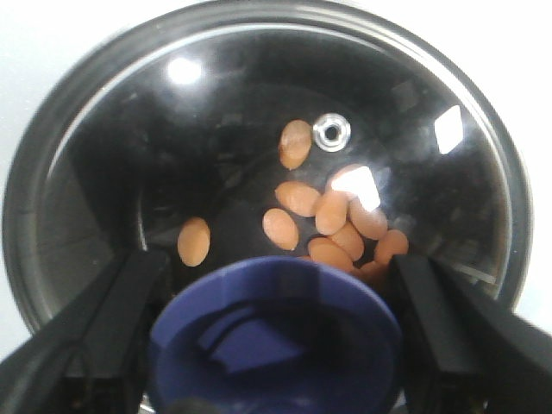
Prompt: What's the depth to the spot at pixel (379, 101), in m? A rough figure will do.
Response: about 0.16 m

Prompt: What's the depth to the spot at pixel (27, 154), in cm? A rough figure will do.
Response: about 15 cm

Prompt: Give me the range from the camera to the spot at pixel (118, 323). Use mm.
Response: about 81 mm

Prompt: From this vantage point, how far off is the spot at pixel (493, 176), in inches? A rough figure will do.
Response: about 6 in

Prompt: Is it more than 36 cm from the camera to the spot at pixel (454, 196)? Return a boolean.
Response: false

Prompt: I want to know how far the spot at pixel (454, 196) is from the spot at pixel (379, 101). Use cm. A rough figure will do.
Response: about 5 cm

